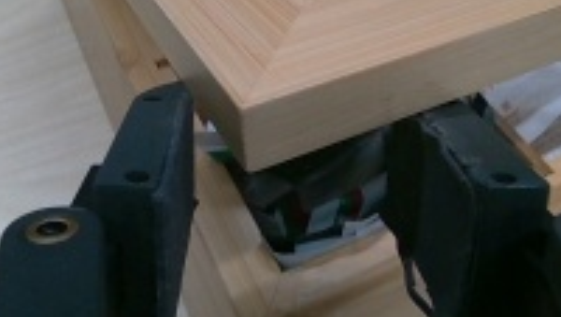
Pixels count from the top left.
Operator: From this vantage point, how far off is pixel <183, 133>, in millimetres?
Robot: 88
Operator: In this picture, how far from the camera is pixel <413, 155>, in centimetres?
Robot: 9.0
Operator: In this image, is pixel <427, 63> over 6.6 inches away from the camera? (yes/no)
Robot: no
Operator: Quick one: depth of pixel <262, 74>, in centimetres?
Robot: 8.2
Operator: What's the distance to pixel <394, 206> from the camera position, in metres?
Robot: 0.098
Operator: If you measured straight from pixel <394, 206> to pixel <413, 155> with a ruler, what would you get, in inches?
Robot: 0.5
